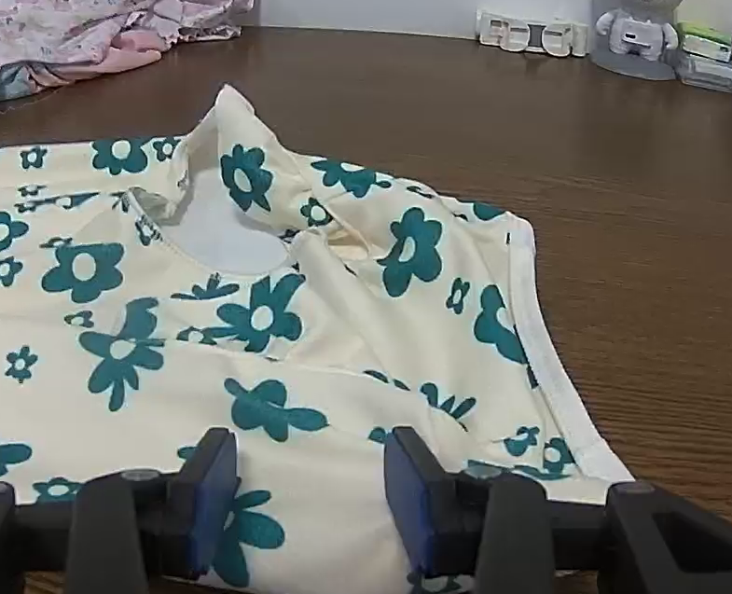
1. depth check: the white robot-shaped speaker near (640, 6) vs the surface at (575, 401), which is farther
white robot-shaped speaker near (640, 6)
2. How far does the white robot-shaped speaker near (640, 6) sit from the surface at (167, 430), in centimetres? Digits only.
56.5
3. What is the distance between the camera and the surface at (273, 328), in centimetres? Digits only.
21.1
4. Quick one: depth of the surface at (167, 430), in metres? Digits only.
0.180
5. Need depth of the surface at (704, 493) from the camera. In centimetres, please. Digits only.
18.2
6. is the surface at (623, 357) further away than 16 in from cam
No.
